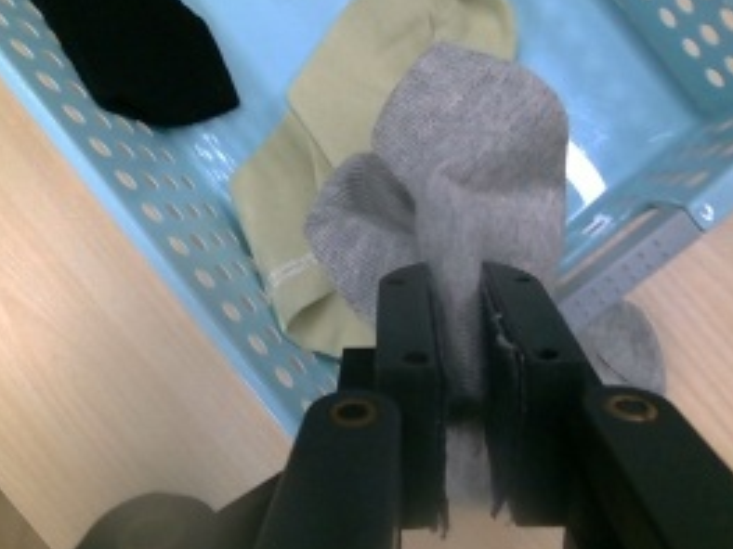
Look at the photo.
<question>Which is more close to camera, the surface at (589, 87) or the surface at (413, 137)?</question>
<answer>the surface at (413, 137)</answer>
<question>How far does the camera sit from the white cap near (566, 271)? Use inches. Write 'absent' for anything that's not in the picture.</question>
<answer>absent</answer>
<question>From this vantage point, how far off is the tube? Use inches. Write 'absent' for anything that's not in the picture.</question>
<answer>absent</answer>
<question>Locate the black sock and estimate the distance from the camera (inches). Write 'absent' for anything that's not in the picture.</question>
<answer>(132, 29), 10.3 in</answer>
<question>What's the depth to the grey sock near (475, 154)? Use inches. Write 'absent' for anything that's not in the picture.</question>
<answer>5.1 in</answer>
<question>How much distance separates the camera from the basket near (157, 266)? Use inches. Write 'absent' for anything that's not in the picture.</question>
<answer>8.1 in</answer>
